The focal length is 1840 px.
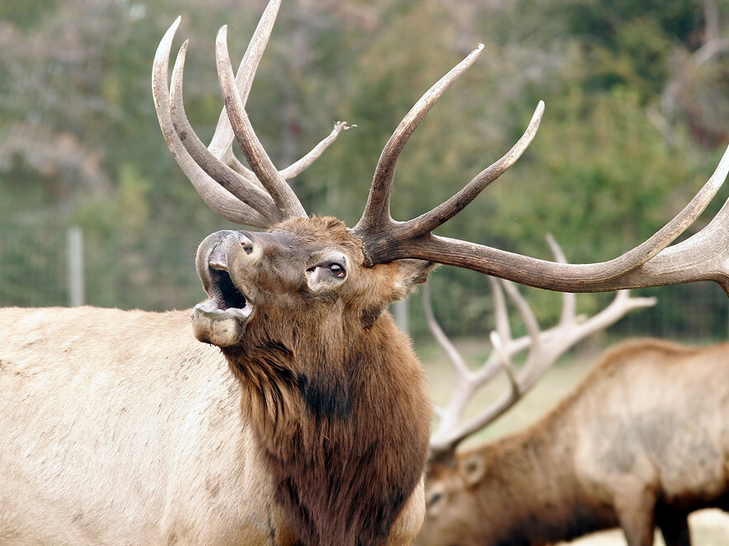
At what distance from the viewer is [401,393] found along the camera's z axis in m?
6.45

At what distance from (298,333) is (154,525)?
40.3 inches

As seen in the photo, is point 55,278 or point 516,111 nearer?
point 55,278

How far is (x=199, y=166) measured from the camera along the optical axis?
6.89m

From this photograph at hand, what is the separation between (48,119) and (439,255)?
1588 inches

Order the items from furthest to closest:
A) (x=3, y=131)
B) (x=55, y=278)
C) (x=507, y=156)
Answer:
(x=3, y=131) > (x=55, y=278) > (x=507, y=156)

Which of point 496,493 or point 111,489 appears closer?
point 111,489

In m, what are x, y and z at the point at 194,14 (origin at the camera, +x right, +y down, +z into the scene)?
(-4.15, -6.34, 45.03)

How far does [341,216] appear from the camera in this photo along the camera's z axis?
34938mm

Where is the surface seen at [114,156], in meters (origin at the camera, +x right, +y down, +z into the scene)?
(-6.29, -2.92, 46.28)

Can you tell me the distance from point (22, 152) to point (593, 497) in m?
33.0

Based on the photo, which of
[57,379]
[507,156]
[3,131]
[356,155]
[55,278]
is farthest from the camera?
[3,131]

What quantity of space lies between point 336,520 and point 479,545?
6.09 metres

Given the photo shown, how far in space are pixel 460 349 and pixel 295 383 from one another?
1973 centimetres

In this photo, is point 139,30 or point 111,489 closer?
point 111,489

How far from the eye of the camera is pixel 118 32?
146ft

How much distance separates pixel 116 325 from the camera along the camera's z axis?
7566 millimetres

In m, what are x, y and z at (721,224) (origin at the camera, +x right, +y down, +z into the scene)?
(1.23, -0.17, 6.34)

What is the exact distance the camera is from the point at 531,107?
43.9 m

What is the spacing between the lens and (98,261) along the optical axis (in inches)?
973

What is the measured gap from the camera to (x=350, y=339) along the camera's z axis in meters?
6.23

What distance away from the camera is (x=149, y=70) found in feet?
146

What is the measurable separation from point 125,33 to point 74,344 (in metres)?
37.9
